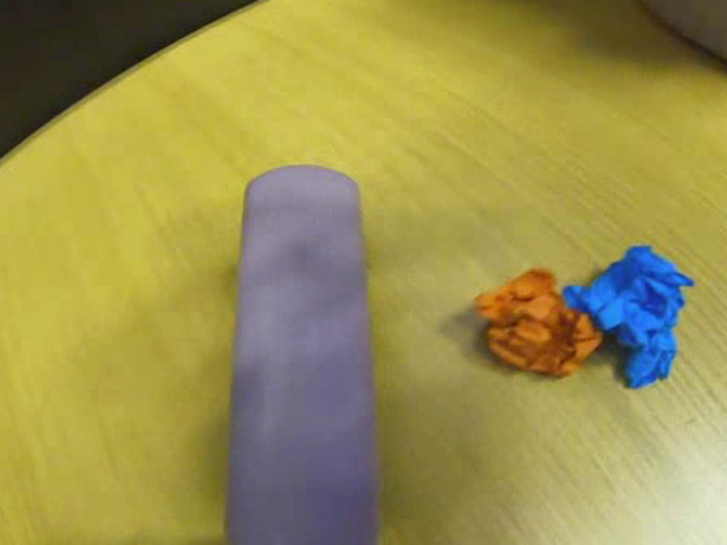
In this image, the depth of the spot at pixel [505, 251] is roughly 0.18 metres.
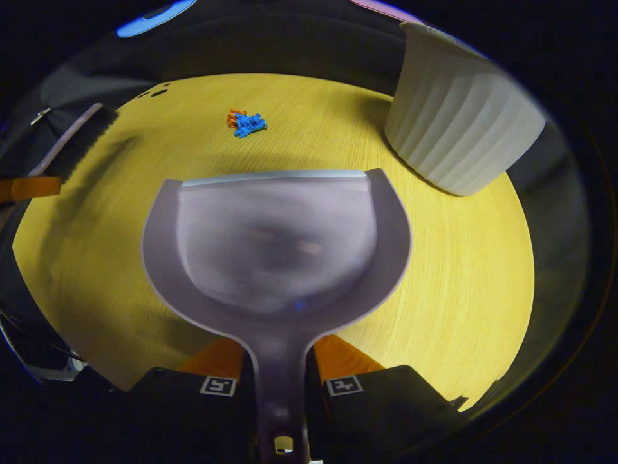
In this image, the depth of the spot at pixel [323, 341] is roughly 0.11 metres.
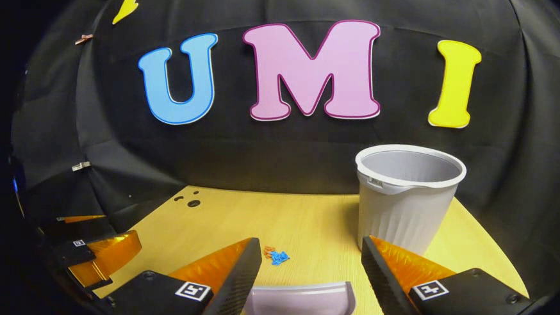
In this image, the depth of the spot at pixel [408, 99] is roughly 0.45 metres.
